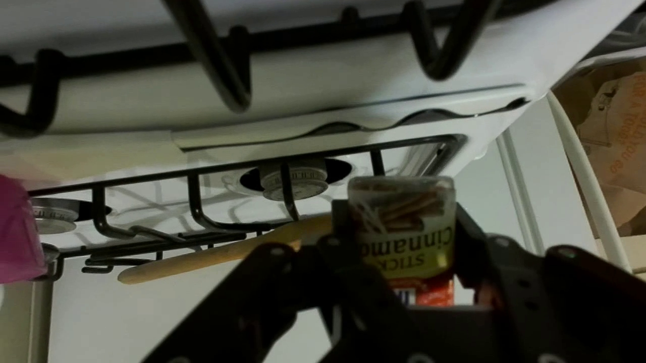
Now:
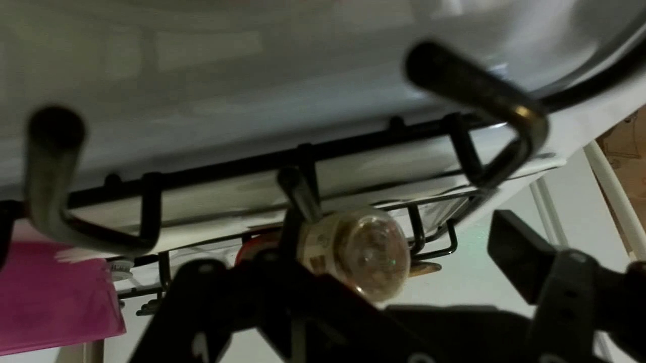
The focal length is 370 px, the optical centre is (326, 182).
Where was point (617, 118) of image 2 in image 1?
[597, 37]
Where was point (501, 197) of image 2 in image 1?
[471, 149]
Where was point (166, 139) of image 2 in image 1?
[59, 1]
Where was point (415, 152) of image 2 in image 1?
[371, 57]
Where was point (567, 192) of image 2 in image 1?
[538, 168]
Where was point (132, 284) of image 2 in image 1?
[80, 240]
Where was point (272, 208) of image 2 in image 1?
[211, 129]
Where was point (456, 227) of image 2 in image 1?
hidden
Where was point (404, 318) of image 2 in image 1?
on the gripper
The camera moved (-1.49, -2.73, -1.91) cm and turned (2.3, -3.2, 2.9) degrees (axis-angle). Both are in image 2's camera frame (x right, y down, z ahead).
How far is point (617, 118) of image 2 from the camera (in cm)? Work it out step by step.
Match in image 1: (597, 37)
Lens distortion: small
Without the rotation = (597, 37) rotated by (-2.3, 3.2, -2.9) degrees = (618, 34)
Shift in y = 34 - 118 = -84 px
Pixels from centre = 34 - 182 = -148 px
Depth = (focal length · move down - pixels from centre · move ahead) / shift = (370 · (-2.73) - (-148) · (-1.91)) / (-84) = (-1010.1 - 282.68) / (-84) = -1292.78 / (-84) = 15.4 cm
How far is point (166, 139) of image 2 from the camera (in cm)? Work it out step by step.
Match in image 1: (59, 1)
Lens distortion: small
Without the rotation = (59, 1) rotated by (-2.3, 3.2, -2.9) degrees = (86, 38)
Shift in y = 38 - 139 = -101 px
Pixels from centre = 38 - 182 = -144 px
Depth = (focal length · move down - pixels from centre · move ahead) / shift = (370 · (-2.73) - (-144) · (-1.91)) / (-101) = (-1010.1 - 275.04) / (-101) = -1285.14 / (-101) = 12.7 cm
